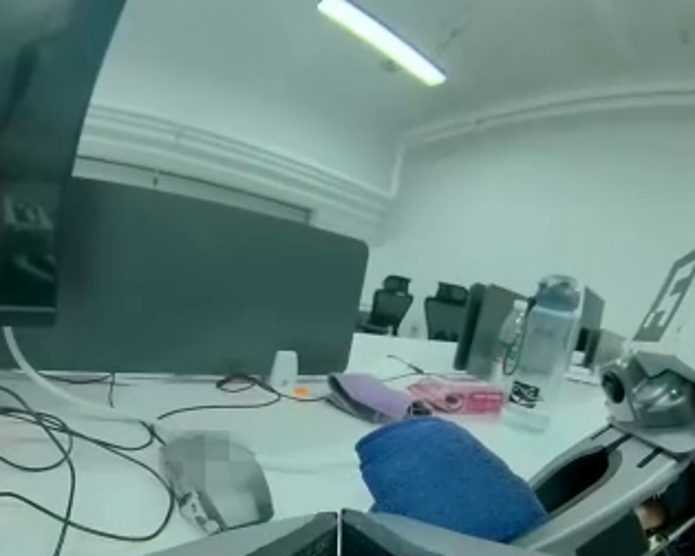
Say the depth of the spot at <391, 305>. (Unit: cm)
328.2cm
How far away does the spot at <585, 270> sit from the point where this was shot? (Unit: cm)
239.9cm
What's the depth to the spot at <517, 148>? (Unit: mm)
3026mm
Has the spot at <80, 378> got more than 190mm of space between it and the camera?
yes
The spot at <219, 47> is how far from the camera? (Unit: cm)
288.0cm
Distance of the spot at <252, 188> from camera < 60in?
no
